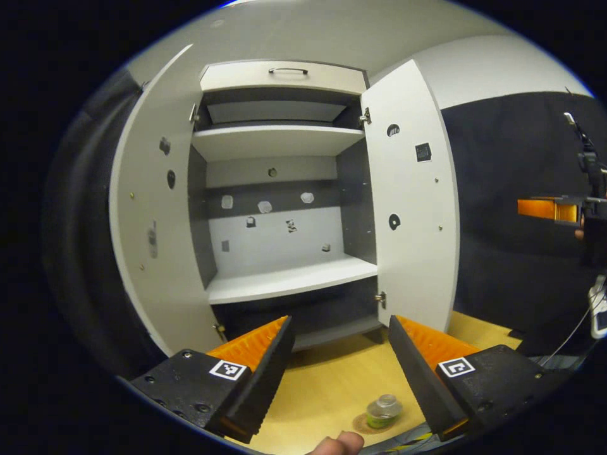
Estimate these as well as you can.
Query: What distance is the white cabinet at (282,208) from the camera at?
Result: 71.8 centimeters
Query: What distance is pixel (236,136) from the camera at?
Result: 47.0 centimeters
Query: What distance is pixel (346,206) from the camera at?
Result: 70.5 centimeters
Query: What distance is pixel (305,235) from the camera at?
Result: 74.4 centimeters
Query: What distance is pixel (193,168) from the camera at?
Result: 48.1 centimeters
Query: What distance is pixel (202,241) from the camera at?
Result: 53.6 centimeters
